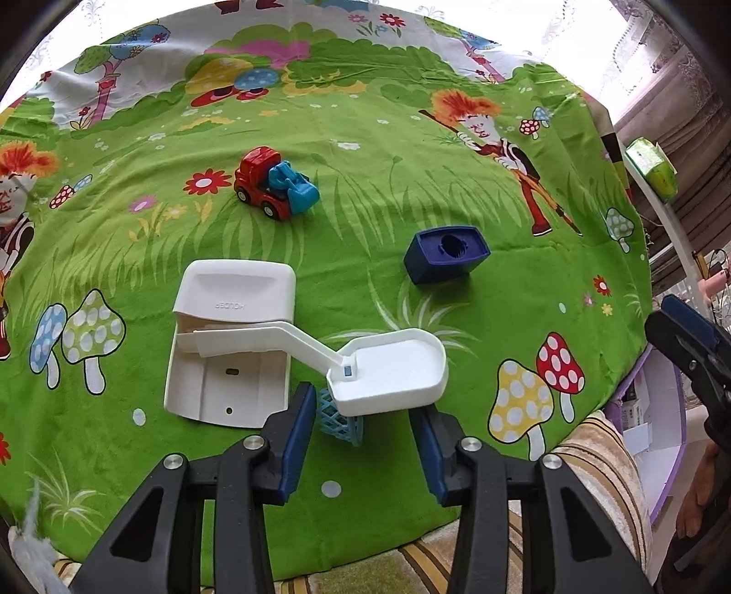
What's the camera depth reading for the dark blue box at [446, 254], in millimetres? Leave out the unit.
161
Please verify whether the lens is less than 60 mm from the white holder at [229, 338].
no
What's the camera's distance to the white scoop at [393, 368], in millimetres? Leave out the unit.
103
What is the true 3D distance from the white holder at [229, 338] to the dark blue box at [446, 254], in millimetres? Leave out the unit.
128
Depth of the spot at [267, 301] from the viewer, in millimetres? Leave out the unit.
127
Can you tell how far the green cartoon cloth at [366, 137] is from the camera, in millimetres? Leave out the unit.
232
i need the depth for the spot at [214, 390]
(in millimetres) Leave out the unit.
128
